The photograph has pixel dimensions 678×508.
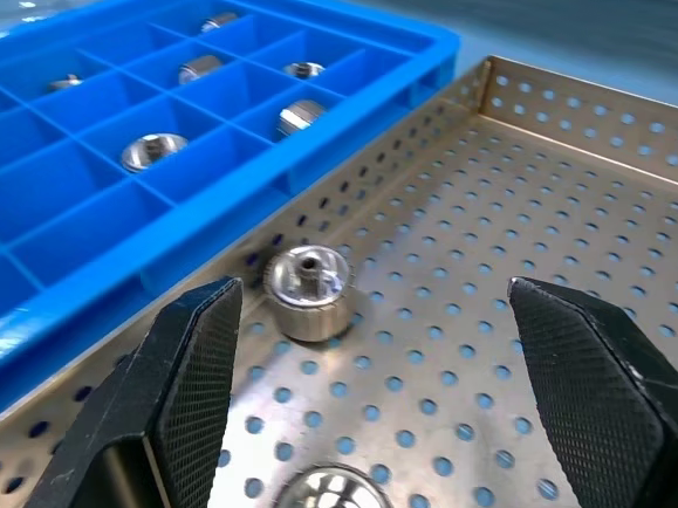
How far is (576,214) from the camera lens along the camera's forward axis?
0.247 metres

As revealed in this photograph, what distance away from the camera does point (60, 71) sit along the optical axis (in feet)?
0.950

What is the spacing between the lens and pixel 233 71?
0.285 metres

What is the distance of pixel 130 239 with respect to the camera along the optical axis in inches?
5.99

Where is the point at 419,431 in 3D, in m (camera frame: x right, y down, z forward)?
(0.029, 0.064, 0.168)

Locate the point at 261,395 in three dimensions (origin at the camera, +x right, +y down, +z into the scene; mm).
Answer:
(-30, 54, 179)

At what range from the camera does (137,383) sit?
0.064 metres

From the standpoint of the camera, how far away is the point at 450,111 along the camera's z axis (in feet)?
0.937

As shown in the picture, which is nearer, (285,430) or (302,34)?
(285,430)

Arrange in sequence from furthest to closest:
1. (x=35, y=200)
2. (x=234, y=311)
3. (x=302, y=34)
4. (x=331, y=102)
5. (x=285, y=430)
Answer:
1. (x=302, y=34)
2. (x=331, y=102)
3. (x=35, y=200)
4. (x=285, y=430)
5. (x=234, y=311)

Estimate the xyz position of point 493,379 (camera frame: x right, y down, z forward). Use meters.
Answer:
(0.059, 0.048, 0.181)

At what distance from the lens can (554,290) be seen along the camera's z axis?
9.1 centimetres

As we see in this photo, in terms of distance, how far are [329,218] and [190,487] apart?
0.552 ft

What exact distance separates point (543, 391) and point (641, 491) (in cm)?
2.8

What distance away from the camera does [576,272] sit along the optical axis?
0.220m

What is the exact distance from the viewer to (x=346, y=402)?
6.91 inches

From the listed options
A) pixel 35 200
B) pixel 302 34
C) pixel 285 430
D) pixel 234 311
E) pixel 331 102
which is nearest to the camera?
pixel 234 311

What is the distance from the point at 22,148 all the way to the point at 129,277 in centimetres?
16.7

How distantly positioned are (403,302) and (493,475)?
0.076 m

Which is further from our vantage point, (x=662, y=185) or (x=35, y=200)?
(x=662, y=185)

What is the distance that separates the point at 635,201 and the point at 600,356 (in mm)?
222

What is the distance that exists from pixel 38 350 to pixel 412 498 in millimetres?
128
